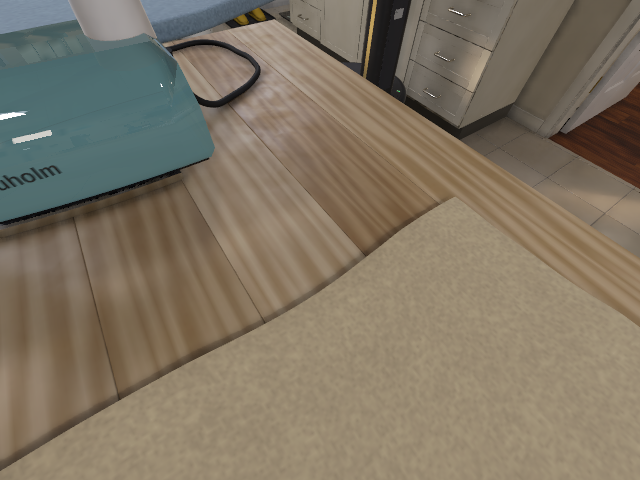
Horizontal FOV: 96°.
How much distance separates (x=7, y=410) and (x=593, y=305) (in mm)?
285

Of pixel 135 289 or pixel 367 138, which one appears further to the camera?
pixel 367 138

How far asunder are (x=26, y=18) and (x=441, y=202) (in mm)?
649

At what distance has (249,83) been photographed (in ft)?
0.918

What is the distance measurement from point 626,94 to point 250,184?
2964 millimetres

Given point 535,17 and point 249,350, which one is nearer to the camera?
point 249,350

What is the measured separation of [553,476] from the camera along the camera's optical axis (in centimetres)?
11.2

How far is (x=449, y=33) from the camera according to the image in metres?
1.405

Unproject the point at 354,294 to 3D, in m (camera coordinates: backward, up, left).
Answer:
(-0.153, -0.029, -0.018)

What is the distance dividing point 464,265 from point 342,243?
2.83 inches

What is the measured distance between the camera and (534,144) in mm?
1713

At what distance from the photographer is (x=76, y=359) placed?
13.7 centimetres

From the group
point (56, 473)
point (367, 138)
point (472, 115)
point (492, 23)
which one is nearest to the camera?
point (56, 473)

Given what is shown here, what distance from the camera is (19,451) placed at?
11.7 centimetres

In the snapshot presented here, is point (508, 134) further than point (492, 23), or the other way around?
point (508, 134)

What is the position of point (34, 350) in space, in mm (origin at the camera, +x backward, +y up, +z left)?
(-139, -54, 138)

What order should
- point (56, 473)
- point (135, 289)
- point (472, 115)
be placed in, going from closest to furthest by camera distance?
point (56, 473)
point (135, 289)
point (472, 115)

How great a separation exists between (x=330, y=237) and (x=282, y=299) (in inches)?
1.97

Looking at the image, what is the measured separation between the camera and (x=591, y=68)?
144.2 cm

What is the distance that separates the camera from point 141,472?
0.111 m

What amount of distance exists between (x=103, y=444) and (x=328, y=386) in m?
0.093

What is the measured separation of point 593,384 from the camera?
0.131 metres

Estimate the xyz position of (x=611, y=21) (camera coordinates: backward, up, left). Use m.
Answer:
(-1.327, 1.010, -1.347)
